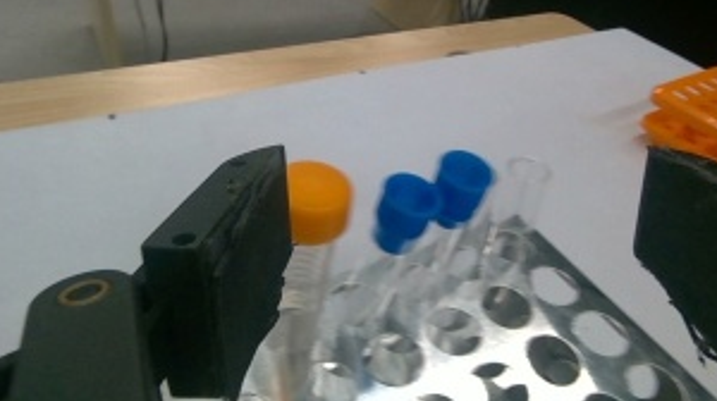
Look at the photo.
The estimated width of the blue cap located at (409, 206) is 1.3 centimeters.
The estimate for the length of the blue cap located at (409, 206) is 2.2 centimeters.
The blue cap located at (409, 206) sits 13.7 centimeters from the camera.
